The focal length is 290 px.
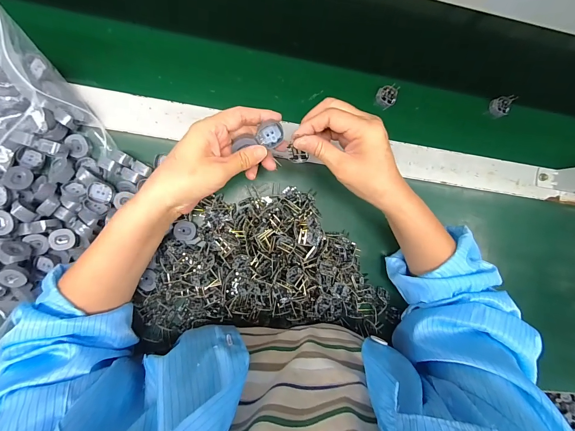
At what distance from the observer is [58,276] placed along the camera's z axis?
1.006 ft

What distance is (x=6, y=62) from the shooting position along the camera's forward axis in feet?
0.922

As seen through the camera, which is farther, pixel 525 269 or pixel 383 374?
pixel 525 269

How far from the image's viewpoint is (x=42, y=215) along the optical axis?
1.122 ft

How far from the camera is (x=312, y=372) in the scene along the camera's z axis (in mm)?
287

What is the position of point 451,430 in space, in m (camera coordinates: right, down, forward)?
(0.108, 0.141, 0.192)

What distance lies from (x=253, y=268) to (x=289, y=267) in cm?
4.7

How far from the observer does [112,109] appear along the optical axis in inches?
14.66

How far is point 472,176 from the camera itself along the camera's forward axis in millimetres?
435

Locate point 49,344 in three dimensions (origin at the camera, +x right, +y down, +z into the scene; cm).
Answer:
(-22.8, 12.3, 28.0)

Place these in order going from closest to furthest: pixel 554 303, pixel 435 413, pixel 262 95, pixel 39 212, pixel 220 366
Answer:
pixel 435 413
pixel 220 366
pixel 39 212
pixel 262 95
pixel 554 303

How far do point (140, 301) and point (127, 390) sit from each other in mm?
111

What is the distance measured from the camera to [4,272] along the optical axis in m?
0.322

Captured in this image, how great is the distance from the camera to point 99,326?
295mm

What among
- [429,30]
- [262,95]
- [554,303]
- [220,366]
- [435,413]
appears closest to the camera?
[435,413]

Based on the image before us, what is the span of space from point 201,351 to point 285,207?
0.201 m

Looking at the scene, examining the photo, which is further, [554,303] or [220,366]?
[554,303]

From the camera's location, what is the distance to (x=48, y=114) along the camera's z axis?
1.095ft

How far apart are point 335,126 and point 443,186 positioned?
0.788ft

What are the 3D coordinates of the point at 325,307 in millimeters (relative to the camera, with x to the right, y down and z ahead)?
(51, 123, 393)

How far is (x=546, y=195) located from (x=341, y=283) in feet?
1.145

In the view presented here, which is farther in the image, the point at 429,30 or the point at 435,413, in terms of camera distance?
the point at 429,30

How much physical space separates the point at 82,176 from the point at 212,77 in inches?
8.10
